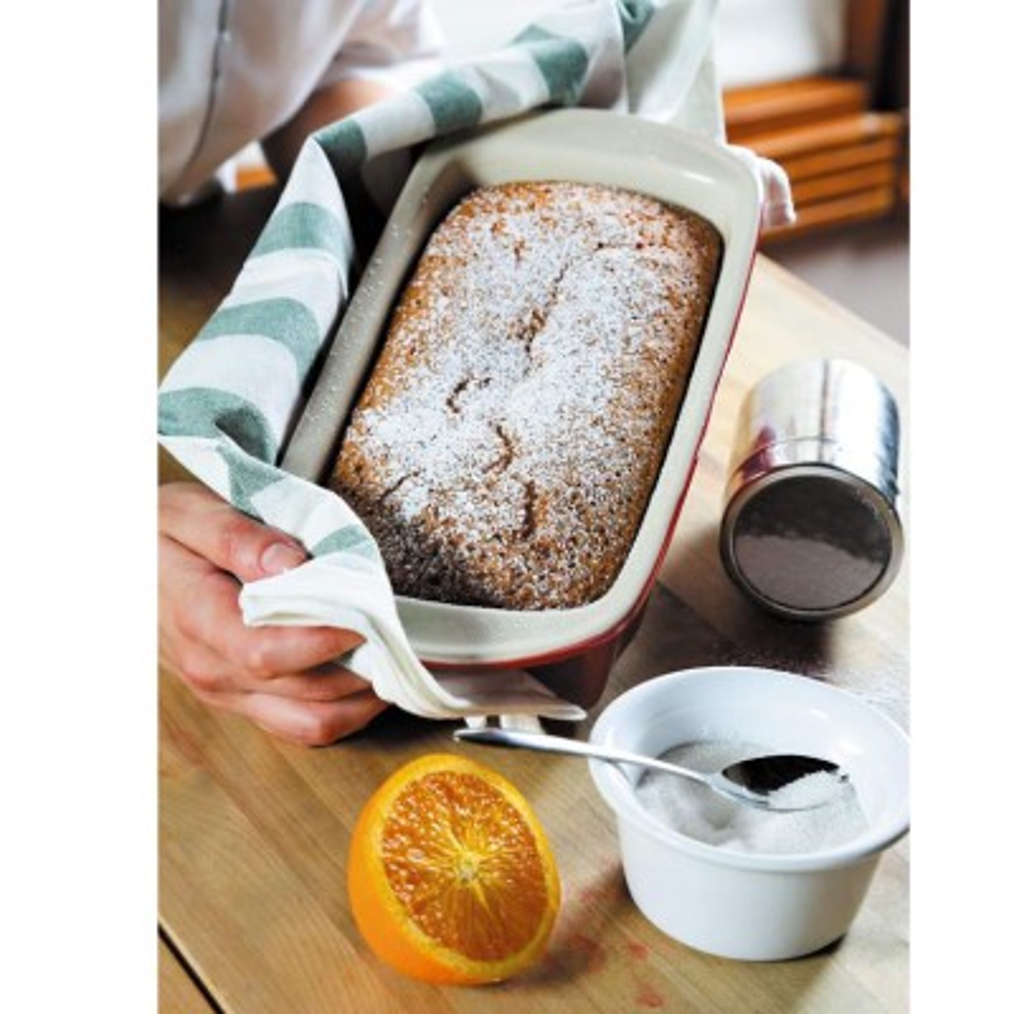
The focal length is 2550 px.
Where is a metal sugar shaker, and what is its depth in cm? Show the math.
Position in the image: (815, 490)
Edges: (804, 617), (825, 361)
Apparent size = √((825 - 804)² + (617 - 361)²) = 257 px
Actual size ≈ 9.0 cm
Distance from the camera = focal length × actual size / apparent size = 2550 × 9.0 / 257 = 89.3 cm
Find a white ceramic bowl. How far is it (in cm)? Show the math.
Position in the image: (738, 878)
Edges: (703, 670), (802, 954)
Apparent size = √((802 - 703)² + (954 - 670)²) = 301 px
Actual size ≈ 9.6 cm
Distance from the camera = focal length × actual size / apparent size = 2550 × 9.6 / 301 = 81.3 cm
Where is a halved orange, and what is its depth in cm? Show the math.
Position in the image: (452, 873)
Edges: (406, 766), (498, 979)
Apparent size = √((498 - 406)² + (979 - 766)²) = 232 px
Actual size ≈ 7.4 cm
Distance from the camera = focal length × actual size / apparent size = 2550 × 7.4 / 232 = 81.3 cm
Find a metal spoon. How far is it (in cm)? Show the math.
Position in the image: (728, 779)
Edges: (455, 733), (840, 789)
Apparent size = √((840 - 455)² + (789 - 733)²) = 389 px
Actual size ≈ 12.4 cm
Distance from the camera = focal length × actual size / apparent size = 2550 × 12.4 / 389 = 81.3 cm
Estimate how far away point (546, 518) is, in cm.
86.8
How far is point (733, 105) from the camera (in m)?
1.064
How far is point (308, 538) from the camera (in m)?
0.850
